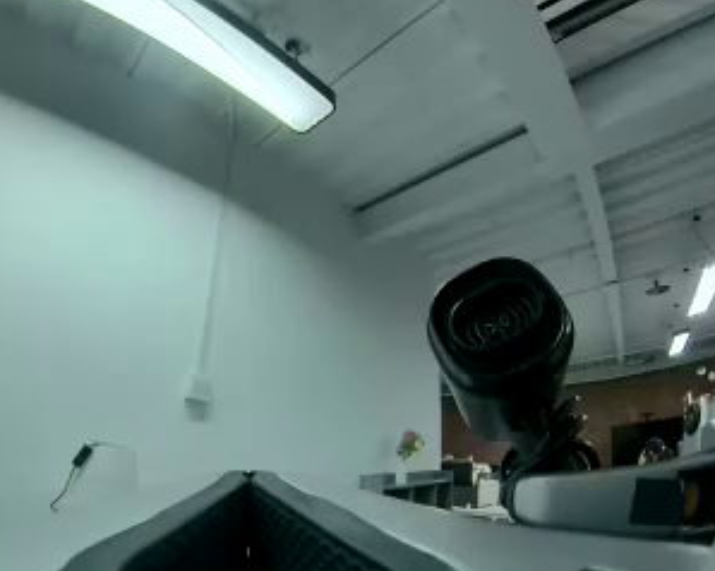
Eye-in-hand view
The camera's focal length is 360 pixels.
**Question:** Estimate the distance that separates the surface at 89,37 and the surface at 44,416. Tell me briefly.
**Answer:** Roughly 1.457 m.

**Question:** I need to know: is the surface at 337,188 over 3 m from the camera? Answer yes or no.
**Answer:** No

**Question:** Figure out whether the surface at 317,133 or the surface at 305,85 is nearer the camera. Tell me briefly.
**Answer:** I'd say the surface at 305,85.

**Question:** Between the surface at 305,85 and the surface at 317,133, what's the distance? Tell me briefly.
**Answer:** Straight line: 0.670 m.

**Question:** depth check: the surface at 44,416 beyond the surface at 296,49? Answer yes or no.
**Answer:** No

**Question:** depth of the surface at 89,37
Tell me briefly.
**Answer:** It's 1.020 m away.

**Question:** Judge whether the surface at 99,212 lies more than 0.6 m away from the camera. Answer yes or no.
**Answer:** Yes

